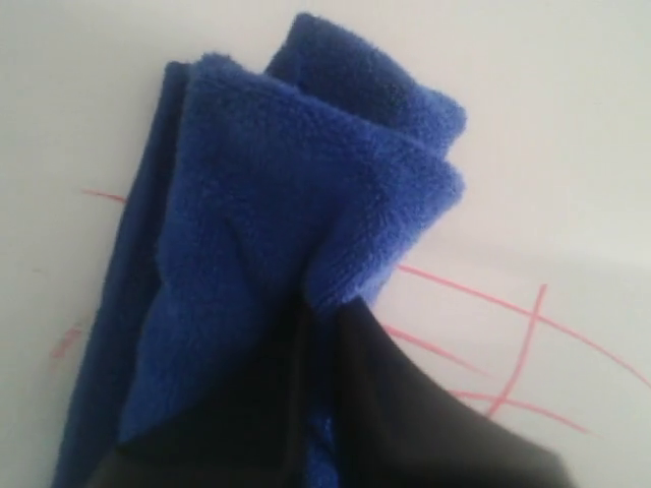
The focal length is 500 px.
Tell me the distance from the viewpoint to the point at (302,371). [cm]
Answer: 8.3 centimeters
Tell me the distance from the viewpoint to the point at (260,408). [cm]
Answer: 6.8 centimeters
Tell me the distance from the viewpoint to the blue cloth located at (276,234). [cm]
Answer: 10.8 centimeters
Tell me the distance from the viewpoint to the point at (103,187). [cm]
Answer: 13.2 centimeters
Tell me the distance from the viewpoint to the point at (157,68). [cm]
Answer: 13.7 centimeters
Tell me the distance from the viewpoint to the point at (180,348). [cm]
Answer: 10.5 centimeters
